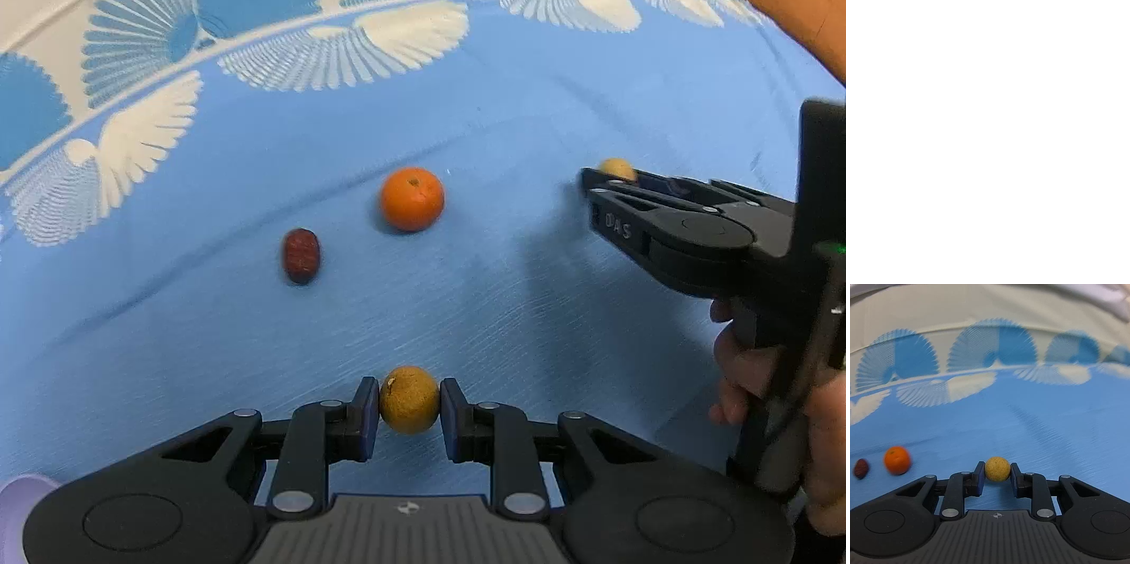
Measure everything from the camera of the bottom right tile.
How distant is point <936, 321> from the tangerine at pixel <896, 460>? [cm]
around 38.7 cm
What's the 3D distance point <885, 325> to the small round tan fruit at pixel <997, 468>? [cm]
around 49.1 cm
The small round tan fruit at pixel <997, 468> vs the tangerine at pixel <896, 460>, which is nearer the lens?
the small round tan fruit
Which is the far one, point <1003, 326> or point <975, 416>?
point <1003, 326>
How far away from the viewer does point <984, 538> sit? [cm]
around 4.3 cm
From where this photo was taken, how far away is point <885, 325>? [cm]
around 32.7 cm
